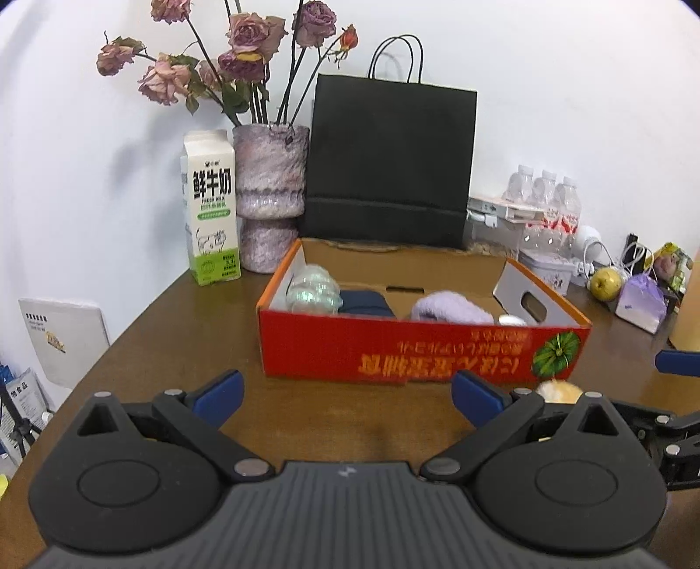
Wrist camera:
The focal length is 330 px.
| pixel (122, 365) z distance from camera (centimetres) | 27.4 |
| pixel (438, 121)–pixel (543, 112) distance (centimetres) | 30.5 |
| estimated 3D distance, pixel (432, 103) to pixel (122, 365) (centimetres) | 53.5 |
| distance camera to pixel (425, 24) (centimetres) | 45.2 |
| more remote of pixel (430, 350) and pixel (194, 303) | pixel (194, 303) |
